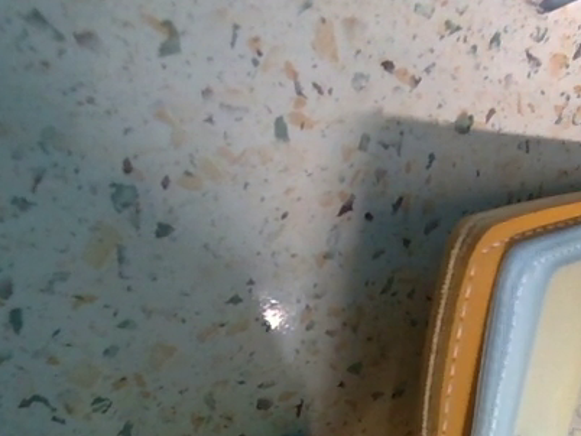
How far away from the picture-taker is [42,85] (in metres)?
0.057

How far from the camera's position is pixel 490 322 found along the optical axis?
3.10 inches

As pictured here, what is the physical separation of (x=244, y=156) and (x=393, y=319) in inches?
1.54

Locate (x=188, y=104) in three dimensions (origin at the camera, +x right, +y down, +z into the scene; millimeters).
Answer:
(-11, -13, 65)

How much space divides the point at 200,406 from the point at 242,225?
1.05 inches

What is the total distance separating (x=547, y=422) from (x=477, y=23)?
6.5 centimetres

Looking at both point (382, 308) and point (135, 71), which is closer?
point (135, 71)

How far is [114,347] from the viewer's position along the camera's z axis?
69 millimetres

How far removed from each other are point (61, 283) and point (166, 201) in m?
0.015

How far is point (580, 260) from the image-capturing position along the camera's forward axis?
0.272ft

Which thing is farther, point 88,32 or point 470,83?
point 470,83

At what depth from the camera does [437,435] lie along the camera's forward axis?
81 millimetres

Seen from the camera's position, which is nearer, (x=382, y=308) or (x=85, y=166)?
(x=85, y=166)

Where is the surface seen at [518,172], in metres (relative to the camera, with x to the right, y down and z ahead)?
(0.038, -0.008, 0.095)

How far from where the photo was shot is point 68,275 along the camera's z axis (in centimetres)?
6.4

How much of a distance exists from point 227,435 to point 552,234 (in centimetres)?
5.6

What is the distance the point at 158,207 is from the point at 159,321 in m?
0.015

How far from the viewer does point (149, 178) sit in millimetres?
65

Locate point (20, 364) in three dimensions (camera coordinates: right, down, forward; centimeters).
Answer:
(-3.1, 1.7, 6.4)

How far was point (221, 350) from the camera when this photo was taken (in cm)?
7.6

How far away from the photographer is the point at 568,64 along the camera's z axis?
0.093 metres
